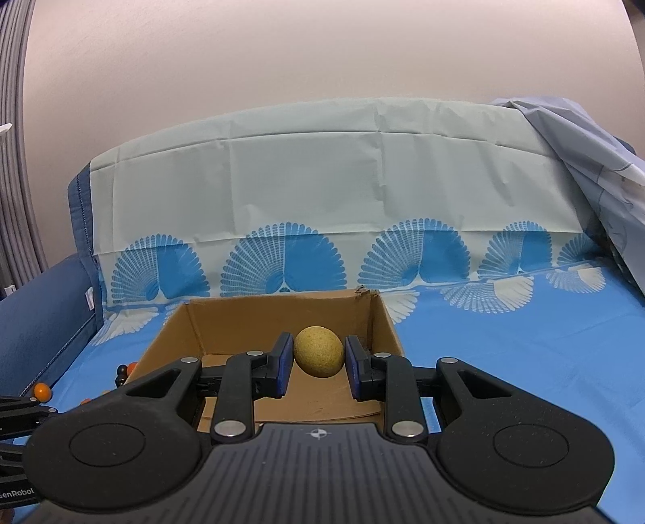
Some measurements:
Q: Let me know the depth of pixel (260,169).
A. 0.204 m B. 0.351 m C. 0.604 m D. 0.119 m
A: C
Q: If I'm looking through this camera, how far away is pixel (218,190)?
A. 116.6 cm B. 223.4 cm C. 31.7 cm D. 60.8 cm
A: D
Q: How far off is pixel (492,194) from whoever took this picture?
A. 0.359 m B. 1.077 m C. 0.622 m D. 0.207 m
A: C
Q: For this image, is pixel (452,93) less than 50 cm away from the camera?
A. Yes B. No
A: B
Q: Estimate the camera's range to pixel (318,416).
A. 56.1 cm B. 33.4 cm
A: B
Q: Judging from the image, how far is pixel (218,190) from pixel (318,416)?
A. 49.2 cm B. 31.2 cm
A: A
